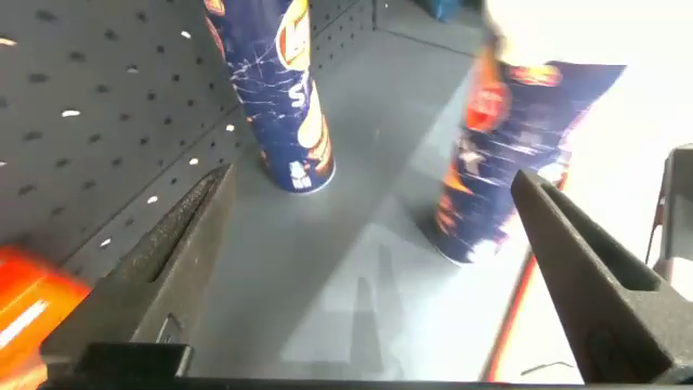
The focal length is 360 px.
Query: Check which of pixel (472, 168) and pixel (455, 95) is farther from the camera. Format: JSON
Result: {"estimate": "pixel (455, 95)"}
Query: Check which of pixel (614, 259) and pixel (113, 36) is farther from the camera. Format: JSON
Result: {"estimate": "pixel (113, 36)"}
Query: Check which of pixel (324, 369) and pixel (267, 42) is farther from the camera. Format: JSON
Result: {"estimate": "pixel (324, 369)"}
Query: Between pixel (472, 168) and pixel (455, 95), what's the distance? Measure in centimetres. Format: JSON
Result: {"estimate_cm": 26.1}
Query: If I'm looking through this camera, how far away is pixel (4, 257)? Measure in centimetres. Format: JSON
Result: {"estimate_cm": 21.2}
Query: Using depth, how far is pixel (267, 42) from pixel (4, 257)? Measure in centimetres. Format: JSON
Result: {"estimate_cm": 20.5}
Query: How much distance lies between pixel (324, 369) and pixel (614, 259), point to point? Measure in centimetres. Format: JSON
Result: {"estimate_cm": 22.0}
